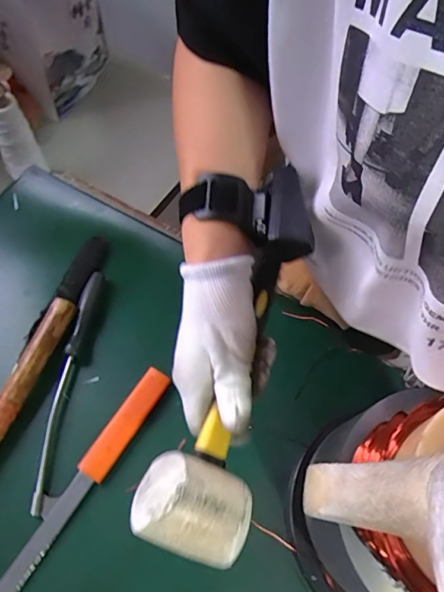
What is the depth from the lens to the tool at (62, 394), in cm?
44.5
